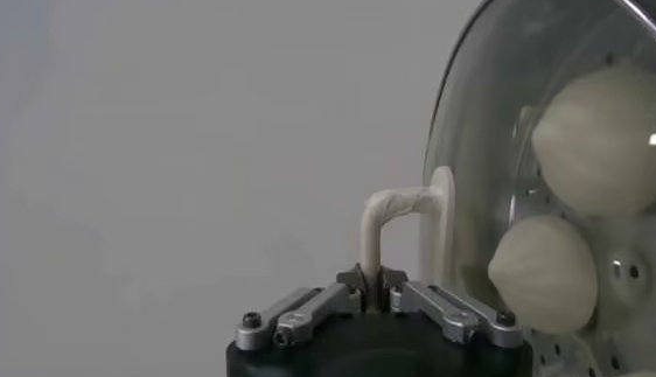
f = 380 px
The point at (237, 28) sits 0.502 meters from the camera.
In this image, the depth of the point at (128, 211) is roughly 0.474 meters.
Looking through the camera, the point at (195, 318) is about 0.478 meters away.
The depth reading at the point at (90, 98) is 0.482 meters.
